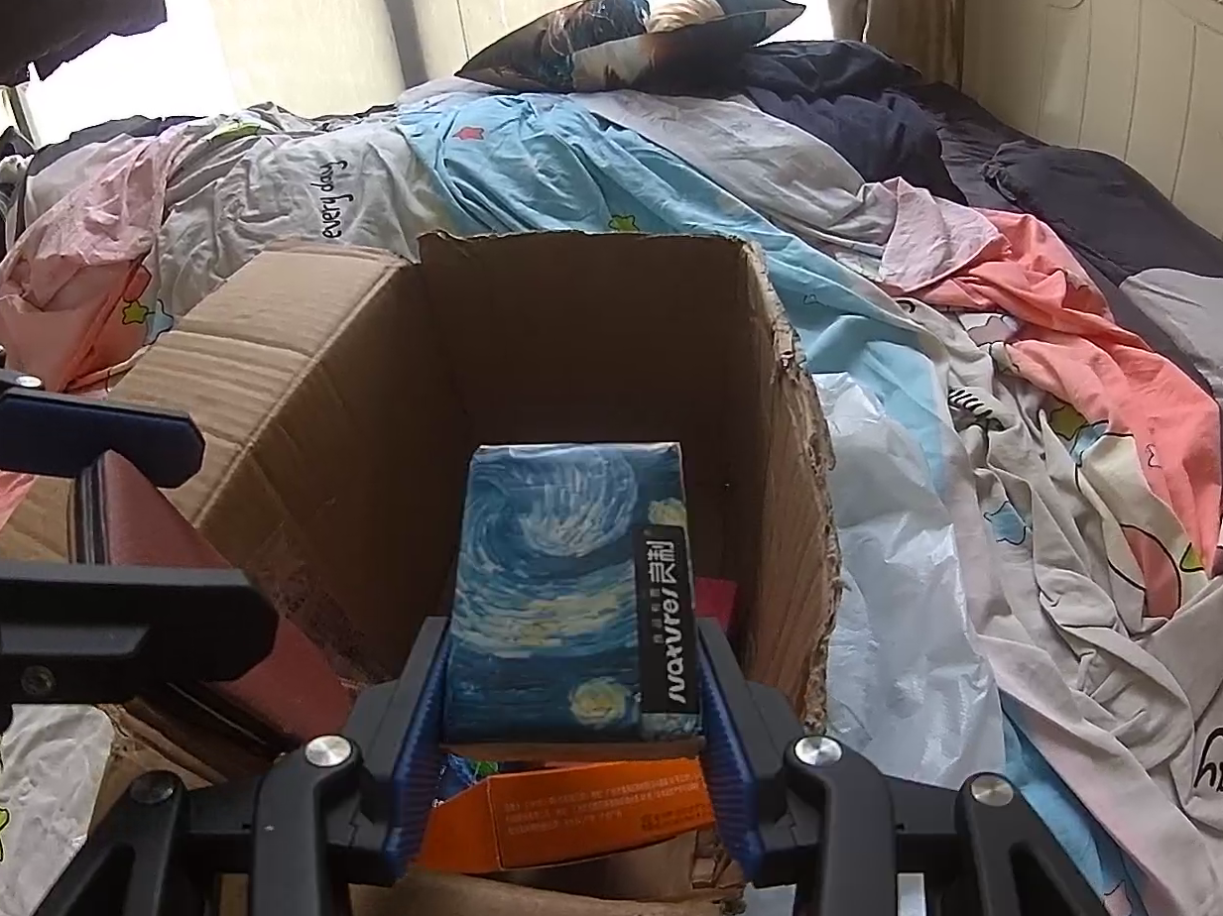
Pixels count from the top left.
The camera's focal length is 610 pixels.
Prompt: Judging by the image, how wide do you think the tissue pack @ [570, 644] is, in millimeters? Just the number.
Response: 43

